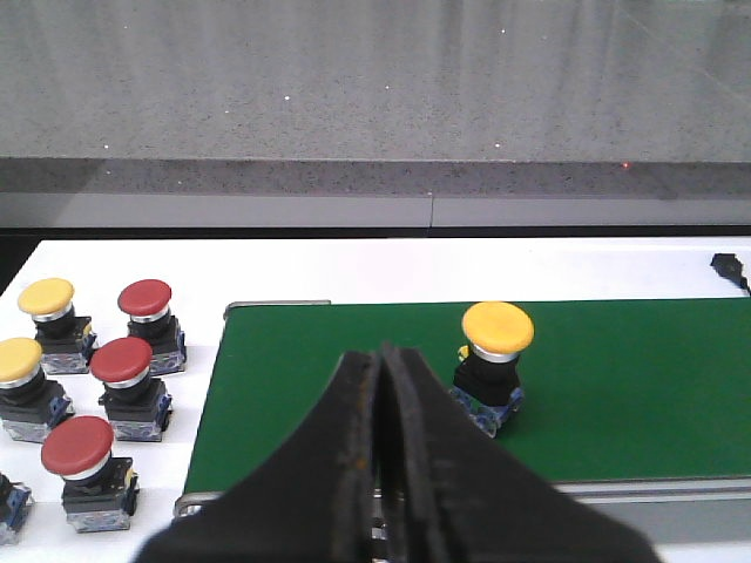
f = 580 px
Operator: If a robot mixed up left and right and fetched what it thought was the left one of the yellow mushroom-head button at column 19, row 352 and the red button at column 144, row 298 in this image, which would it bring, the yellow mushroom-head button at column 19, row 352 or the red button at column 144, row 298?
A: the yellow mushroom-head button
B: the red button
Robot: B
Operator: In the camera image, is it false that the red button at column 144, row 298 isn't on the yellow mushroom-head button at column 19, row 352's left?
A: no
B: yes
Robot: A
